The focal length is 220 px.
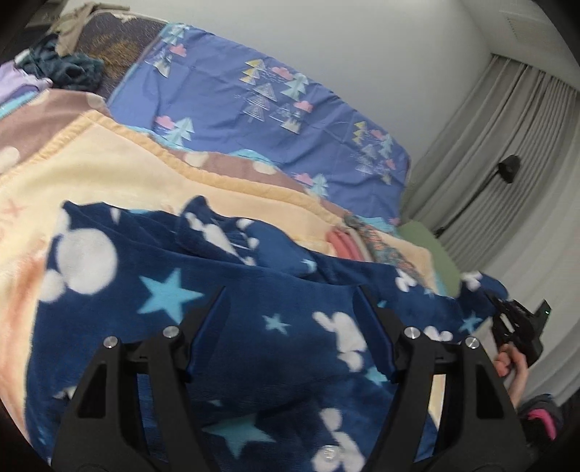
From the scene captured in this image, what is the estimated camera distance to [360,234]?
47.7cm

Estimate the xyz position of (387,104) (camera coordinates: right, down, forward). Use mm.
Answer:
(553, -715, 1038)

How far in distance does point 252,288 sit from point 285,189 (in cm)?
36.8

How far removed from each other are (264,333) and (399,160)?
4.101ft

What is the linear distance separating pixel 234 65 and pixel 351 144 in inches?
24.86

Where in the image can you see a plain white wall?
[326, 36]

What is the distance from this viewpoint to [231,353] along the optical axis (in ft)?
0.432

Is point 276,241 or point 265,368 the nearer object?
point 265,368

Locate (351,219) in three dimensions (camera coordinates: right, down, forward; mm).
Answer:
(152, -28, 545)

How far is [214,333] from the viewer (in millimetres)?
86

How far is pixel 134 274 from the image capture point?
0.430ft

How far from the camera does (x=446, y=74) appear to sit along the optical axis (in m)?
0.921

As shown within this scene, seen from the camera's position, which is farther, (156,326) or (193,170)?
(193,170)

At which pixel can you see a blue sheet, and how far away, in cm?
(232,91), 70.1 cm

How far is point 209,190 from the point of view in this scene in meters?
0.449

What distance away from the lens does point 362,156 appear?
101.2 centimetres

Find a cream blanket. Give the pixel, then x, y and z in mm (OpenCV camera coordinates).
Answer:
[120,171], at (-296, -103, 295)

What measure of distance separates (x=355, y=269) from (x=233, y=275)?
0.185 metres

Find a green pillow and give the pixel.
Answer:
(431, 247)

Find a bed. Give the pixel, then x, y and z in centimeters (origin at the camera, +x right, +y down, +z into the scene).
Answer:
(254, 120), at (-13.6, -41.5, 76.3)

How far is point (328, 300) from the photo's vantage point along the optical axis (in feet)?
0.790

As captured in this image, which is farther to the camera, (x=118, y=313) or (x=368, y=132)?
(x=368, y=132)
